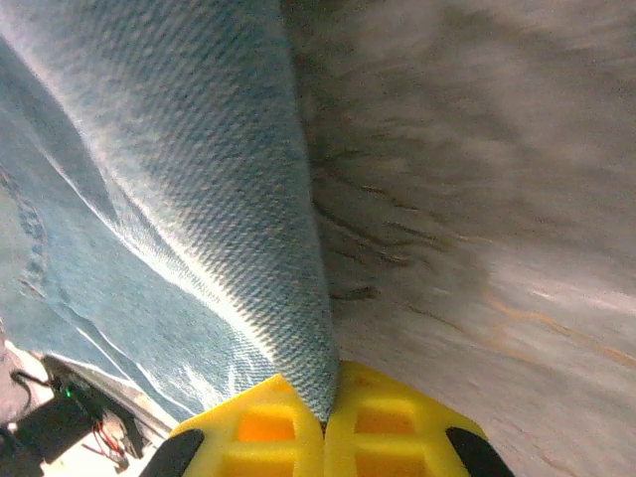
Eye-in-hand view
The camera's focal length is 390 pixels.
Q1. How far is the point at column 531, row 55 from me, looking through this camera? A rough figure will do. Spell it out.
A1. Nine centimetres.

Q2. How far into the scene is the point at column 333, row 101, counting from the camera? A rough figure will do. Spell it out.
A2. Twelve centimetres.

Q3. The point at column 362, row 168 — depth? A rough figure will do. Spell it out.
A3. Thirteen centimetres.

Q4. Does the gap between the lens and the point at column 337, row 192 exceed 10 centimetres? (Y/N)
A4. Y.

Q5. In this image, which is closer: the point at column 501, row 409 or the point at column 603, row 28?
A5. The point at column 603, row 28.

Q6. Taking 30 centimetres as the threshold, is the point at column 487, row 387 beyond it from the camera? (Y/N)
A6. N.

